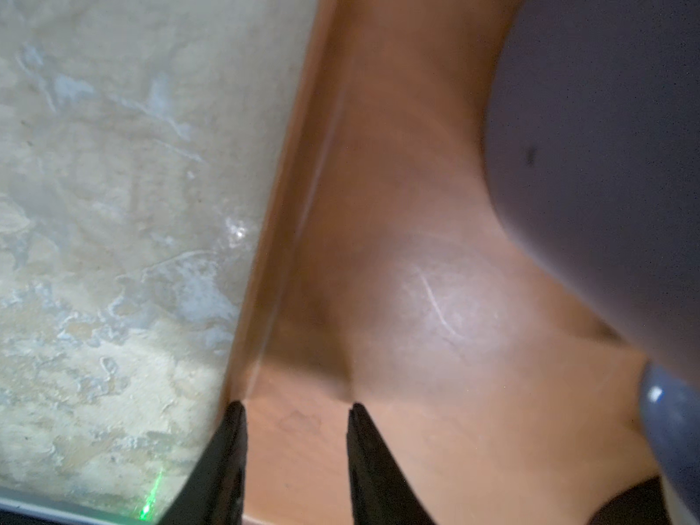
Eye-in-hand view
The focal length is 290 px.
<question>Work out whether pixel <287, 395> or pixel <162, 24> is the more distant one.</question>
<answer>Pixel <287, 395></answer>
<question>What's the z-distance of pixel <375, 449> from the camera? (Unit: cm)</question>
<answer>About 7 centimetres</answer>
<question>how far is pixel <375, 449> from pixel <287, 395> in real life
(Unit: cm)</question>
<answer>About 4 centimetres</answer>
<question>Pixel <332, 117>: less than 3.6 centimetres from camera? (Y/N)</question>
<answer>N</answer>
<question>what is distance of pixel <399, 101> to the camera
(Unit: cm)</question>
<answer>About 7 centimetres</answer>
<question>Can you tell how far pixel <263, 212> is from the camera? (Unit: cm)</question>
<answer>About 8 centimetres</answer>
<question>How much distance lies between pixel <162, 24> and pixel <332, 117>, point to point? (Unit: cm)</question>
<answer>About 4 centimetres</answer>
